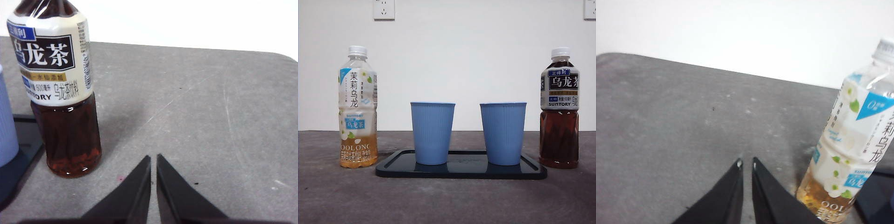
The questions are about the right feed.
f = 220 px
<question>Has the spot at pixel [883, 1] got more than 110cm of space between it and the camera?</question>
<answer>no</answer>
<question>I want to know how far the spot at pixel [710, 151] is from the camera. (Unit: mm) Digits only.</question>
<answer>345</answer>
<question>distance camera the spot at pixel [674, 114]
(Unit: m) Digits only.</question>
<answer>0.424</answer>
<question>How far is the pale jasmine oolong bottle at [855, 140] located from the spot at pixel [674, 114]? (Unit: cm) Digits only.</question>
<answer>32.1</answer>
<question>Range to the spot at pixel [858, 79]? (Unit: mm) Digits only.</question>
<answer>205</answer>
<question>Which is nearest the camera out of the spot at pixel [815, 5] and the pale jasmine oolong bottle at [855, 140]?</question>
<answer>pale jasmine oolong bottle at [855, 140]</answer>
